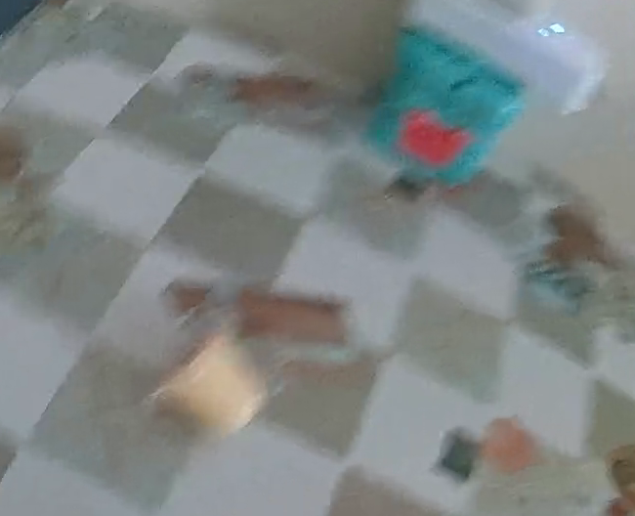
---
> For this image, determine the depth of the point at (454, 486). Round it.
Approx. 11 inches
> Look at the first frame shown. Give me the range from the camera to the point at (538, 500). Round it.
Approx. 11 inches
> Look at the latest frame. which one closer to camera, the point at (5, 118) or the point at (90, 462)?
The point at (90, 462)
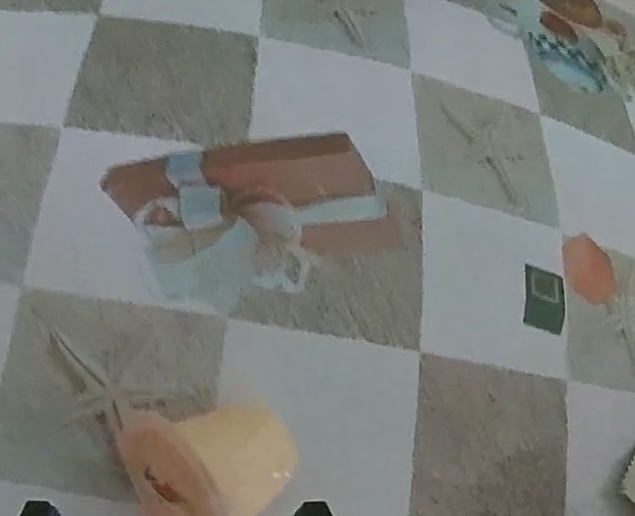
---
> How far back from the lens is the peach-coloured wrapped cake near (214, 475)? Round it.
Approx. 5 inches
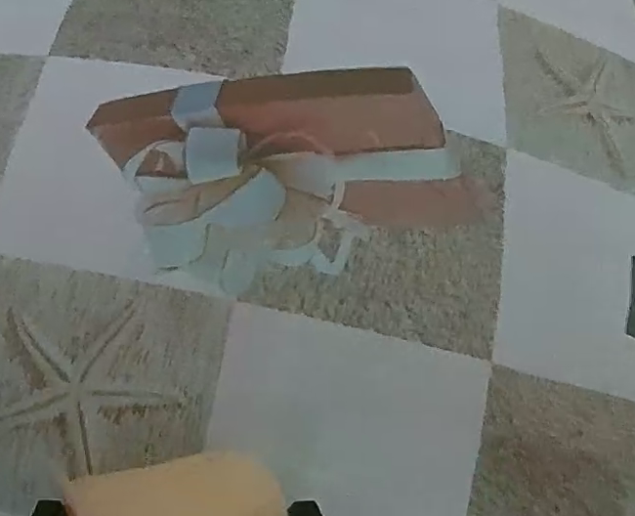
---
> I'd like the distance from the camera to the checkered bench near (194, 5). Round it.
Approx. 7 inches
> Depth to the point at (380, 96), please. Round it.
Approx. 7 inches
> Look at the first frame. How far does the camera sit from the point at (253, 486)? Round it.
Approx. 10 inches
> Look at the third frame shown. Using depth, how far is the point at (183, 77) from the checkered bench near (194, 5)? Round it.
Approx. 1 inch
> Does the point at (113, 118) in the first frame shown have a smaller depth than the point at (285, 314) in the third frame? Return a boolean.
False
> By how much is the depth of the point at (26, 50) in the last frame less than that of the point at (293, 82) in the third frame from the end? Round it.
10 inches
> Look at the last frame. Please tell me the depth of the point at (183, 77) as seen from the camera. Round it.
Approx. 6 inches
